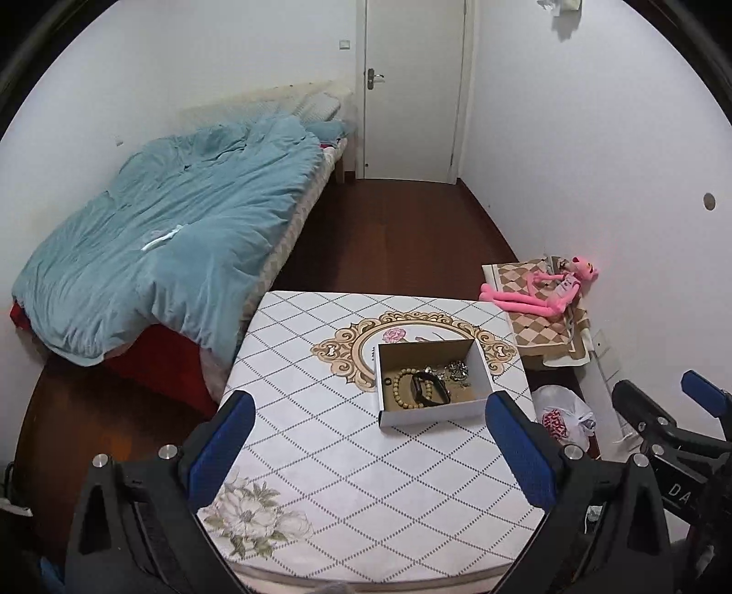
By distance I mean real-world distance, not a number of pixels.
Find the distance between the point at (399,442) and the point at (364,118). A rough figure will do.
2.4 m
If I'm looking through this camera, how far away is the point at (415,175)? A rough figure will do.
2.4 m
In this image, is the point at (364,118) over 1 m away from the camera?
yes
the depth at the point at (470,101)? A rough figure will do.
1.8 m
